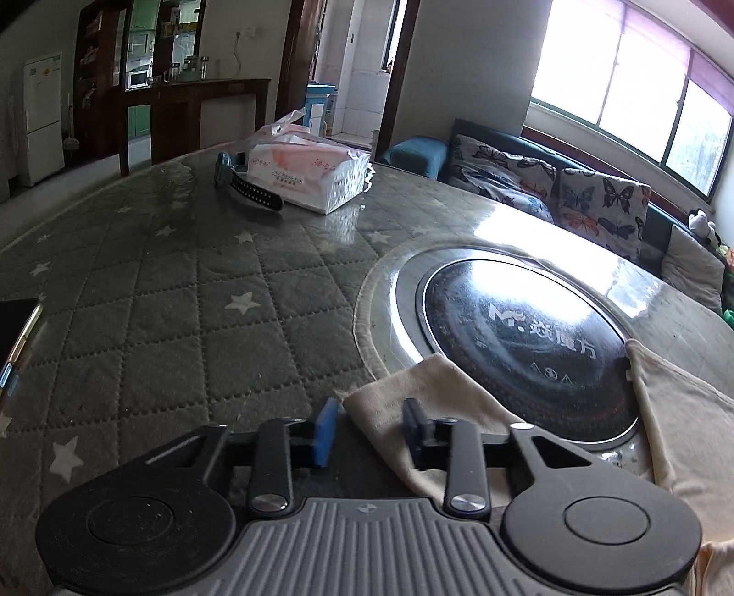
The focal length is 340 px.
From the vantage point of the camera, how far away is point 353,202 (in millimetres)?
405

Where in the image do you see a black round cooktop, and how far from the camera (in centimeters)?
(528, 344), 25.8 centimeters

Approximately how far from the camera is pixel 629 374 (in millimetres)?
246

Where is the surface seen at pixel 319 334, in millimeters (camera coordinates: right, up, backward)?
(-32, -7, -223)

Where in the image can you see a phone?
[19,328]

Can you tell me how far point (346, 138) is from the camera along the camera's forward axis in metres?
3.814

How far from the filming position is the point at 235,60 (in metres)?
1.816

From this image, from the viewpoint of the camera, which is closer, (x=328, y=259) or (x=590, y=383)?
(x=590, y=383)

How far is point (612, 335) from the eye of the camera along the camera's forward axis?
0.966 feet

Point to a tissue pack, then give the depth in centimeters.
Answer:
[308,172], 34.6 centimeters

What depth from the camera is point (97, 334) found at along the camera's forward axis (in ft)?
0.594

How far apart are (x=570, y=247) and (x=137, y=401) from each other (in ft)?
1.846

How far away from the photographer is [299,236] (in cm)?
31.9

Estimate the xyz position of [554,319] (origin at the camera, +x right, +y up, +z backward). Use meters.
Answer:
(0.180, 0.004, -0.295)

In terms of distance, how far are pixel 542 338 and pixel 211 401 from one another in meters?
0.257

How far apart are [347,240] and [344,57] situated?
4.324m

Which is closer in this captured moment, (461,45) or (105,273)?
(105,273)

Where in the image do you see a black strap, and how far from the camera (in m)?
(255, 192), 0.356 m

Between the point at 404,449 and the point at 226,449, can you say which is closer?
the point at 226,449

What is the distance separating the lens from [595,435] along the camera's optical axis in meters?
0.194

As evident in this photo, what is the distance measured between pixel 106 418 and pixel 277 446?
0.130 meters
